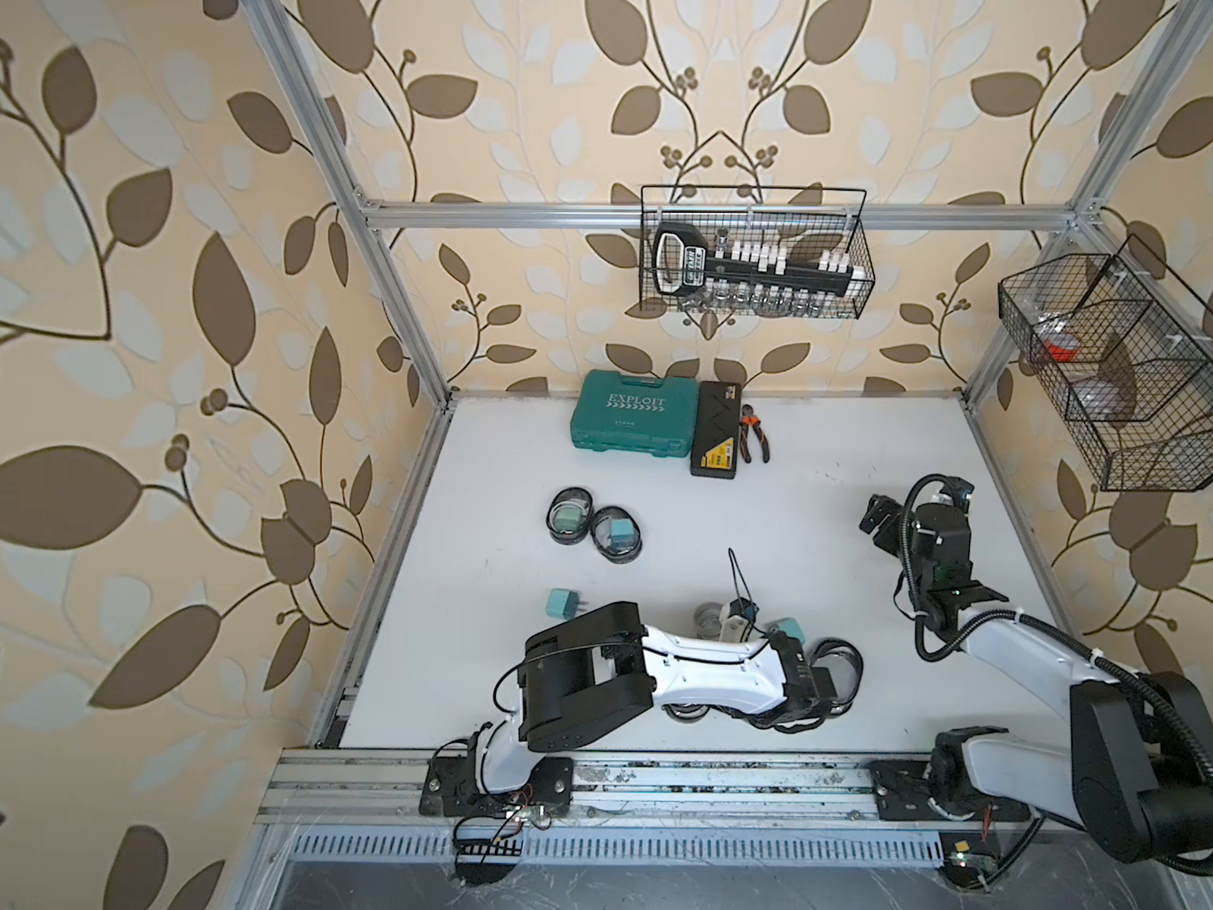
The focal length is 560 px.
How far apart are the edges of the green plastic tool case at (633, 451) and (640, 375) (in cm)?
19.6
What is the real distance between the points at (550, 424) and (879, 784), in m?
0.86
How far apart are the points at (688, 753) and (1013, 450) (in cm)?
89.2
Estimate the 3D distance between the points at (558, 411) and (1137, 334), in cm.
100.0
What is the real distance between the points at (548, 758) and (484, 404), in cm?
87.3
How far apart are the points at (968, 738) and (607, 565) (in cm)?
57.9
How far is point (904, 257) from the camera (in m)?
1.01
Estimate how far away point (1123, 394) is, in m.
0.81
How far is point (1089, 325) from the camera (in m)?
0.88
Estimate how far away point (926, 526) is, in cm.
69.0
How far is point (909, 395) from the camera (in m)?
1.26
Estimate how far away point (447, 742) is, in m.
0.77
